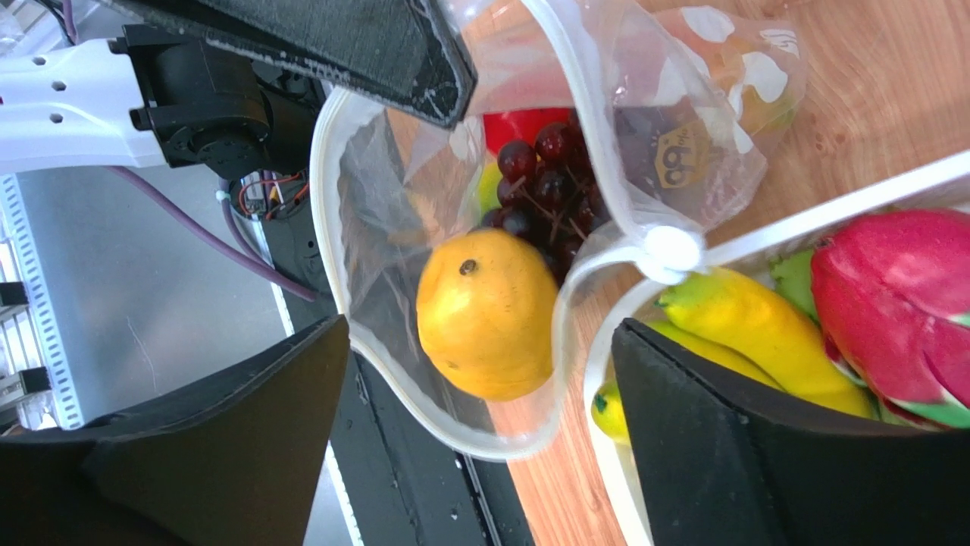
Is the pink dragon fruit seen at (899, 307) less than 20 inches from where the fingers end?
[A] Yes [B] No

[A] Yes

